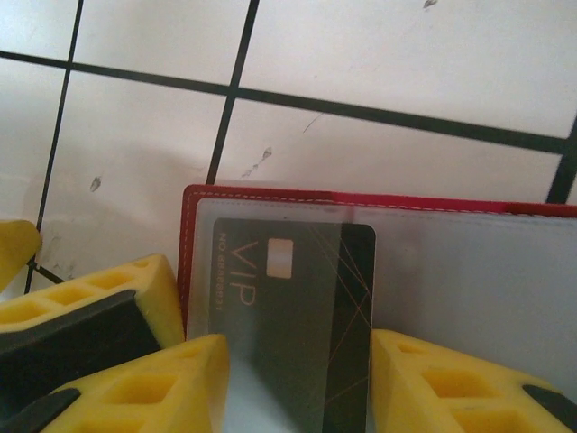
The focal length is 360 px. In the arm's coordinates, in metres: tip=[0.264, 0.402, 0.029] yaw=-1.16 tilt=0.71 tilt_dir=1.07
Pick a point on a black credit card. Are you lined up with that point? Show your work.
Black credit card: at (290, 280)
Spot straight below the gripper: (307, 345)
Gap right in the picture: about -0.004 m
Gap up in the picture: about 0.017 m
Picture right, in the arm's axes = (cos(yaw), sin(yaw)) = (cos(-1.16), sin(-1.16)) = (0.399, -0.917)
Picture up, in the arm's axes = (-sin(yaw), cos(yaw)) = (0.917, 0.399)
Move = gap right * picture right + gap up * picture up = -0.004 * (0.399, -0.917) + 0.017 * (0.917, 0.399) = (0.014, 0.010) m
New position = tip + move = (0.264, 0.402) + (0.014, 0.010) = (0.278, 0.412) m
Distance to move = sqrt(0.014^2 + 0.010^2) = 0.017 m
Lined up (within 0.02 m)? 0.017 < 0.02, so yes
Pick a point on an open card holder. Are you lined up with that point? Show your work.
Open card holder: at (190, 253)
Spot straight below the gripper: (307, 345)
Gap right in the picture: about -0.043 m
Gap up in the picture: about 0.025 m
Picture right, in the arm's axes = (cos(yaw), sin(yaw)) = (cos(-1.16), sin(-1.16)) = (0.399, -0.917)
Picture up, in the arm's axes = (-sin(yaw), cos(yaw)) = (0.917, 0.399)
Move = gap right * picture right + gap up * picture up = -0.043 * (0.399, -0.917) + 0.025 * (0.917, 0.399) = (0.006, 0.049) m
New position = tip + move = (0.264, 0.402) + (0.006, 0.049) = (0.270, 0.451) m
Distance to move = sqrt(0.006^2 + 0.049^2) = 0.049 m
Lined up (within 0.02 m)? 0.049 >= 0.02, so no
